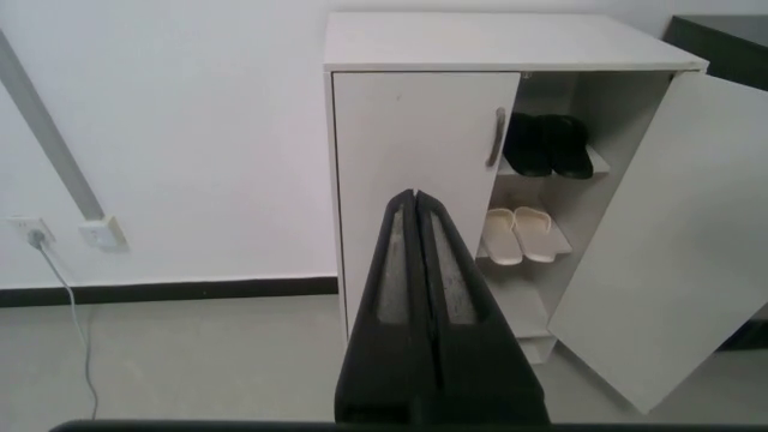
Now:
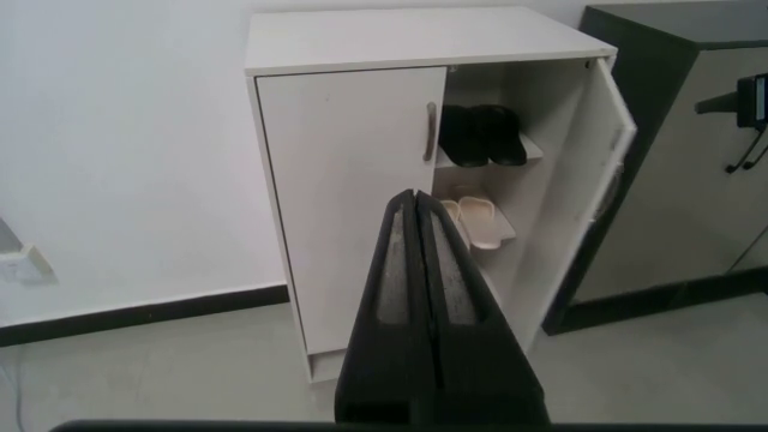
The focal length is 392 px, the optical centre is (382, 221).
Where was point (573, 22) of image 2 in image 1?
[657, 32]
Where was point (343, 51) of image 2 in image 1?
[418, 51]
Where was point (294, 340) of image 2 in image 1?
[338, 330]
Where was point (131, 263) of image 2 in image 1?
[194, 241]
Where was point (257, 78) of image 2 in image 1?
[334, 73]
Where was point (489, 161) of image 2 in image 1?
[552, 172]
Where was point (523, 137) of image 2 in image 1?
[591, 150]
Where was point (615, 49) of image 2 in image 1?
[706, 63]
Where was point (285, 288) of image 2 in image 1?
[335, 280]
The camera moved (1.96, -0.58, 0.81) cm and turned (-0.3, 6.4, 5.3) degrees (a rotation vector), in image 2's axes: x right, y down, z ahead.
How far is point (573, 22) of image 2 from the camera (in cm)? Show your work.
In image 1: (657, 32)
Lens distortion: small
Corrected for the turn = (657, 32) rotated by (0.3, -6.4, -5.3) degrees = (580, 21)
Disparity in x = 580 - 573 = 7 px, too small to triangulate
Depth by eye ~ 84.3 cm
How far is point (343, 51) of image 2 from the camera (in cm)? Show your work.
In image 1: (418, 51)
Lens distortion: small
Corrected for the turn = (418, 51) rotated by (0.3, -6.4, -5.3) degrees = (358, 48)
Disparity in x = 358 - 343 = 15 px
Pixels from centre = 358 - 382 = -24 px
Depth = (focal length * move right - pixels from centre * move ahead) / disparity = (392 * 1.96 - (-24) * 0.81) / 15 = (768.32 - (-19.44)) / 15 = 787.76 / 15 = 52.5 cm
